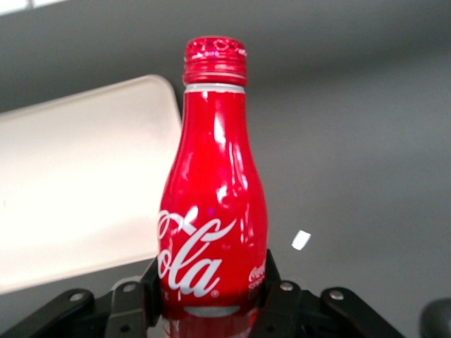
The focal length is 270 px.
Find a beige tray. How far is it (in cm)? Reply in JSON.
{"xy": [87, 158], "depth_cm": 42.0}
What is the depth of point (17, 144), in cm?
42.2
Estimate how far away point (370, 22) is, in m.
0.396
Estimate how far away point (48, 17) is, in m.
0.411
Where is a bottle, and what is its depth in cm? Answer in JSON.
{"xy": [212, 232], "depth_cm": 10.1}
